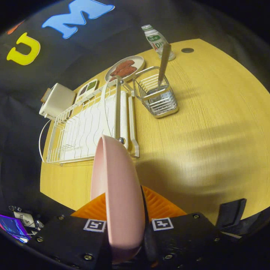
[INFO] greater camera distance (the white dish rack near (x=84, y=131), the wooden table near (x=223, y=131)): the white dish rack
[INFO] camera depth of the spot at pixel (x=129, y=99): 0.35m
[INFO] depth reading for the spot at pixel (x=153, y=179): 0.25m
